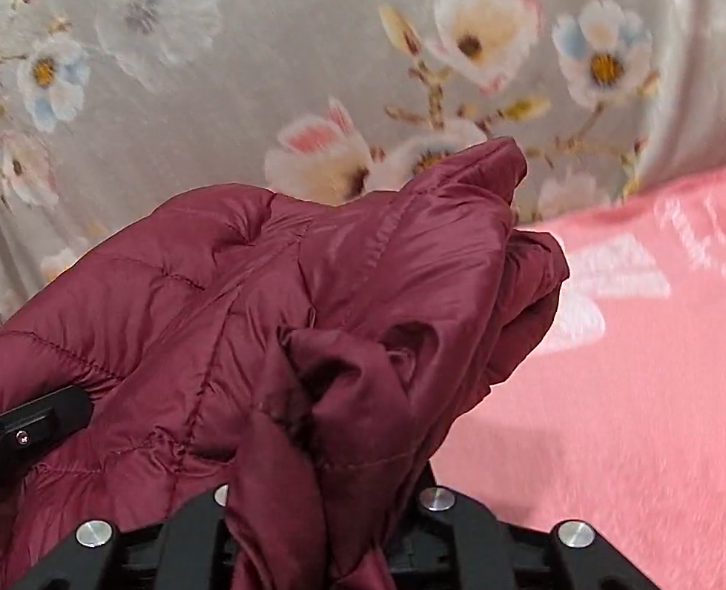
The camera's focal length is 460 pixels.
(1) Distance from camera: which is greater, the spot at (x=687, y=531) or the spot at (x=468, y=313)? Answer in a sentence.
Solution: I'd go with the spot at (x=687, y=531).
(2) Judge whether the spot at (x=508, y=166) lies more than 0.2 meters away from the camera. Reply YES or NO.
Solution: NO.
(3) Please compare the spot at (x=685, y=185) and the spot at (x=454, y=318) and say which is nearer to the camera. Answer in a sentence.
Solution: The spot at (x=454, y=318) is the nearer one.
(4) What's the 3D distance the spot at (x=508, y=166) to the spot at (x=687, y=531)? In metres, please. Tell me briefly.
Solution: Around 0.280 meters, point to point.
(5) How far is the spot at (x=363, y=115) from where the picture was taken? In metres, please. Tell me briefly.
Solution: About 0.587 meters from the camera.
